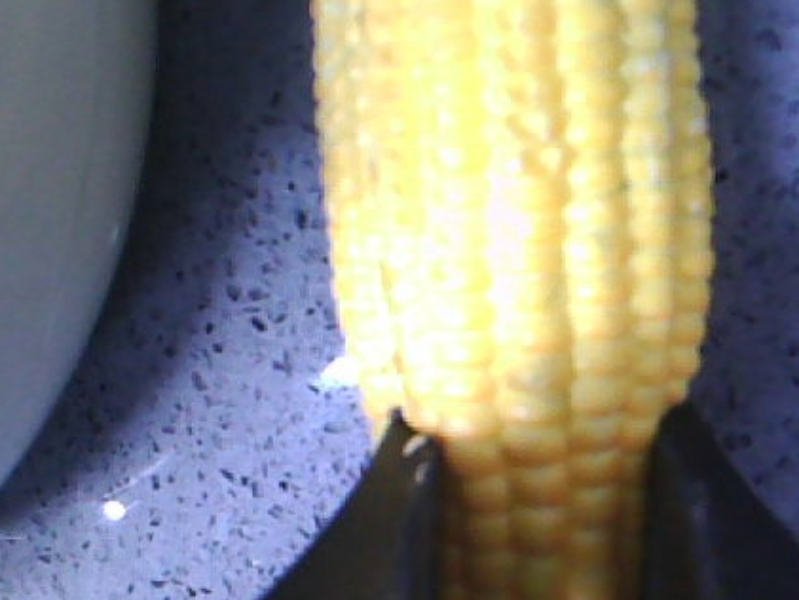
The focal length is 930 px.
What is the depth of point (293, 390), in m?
0.150
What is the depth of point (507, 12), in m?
0.092
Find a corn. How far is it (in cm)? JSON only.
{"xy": [513, 126], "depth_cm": 9.1}
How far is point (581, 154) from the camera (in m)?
0.092
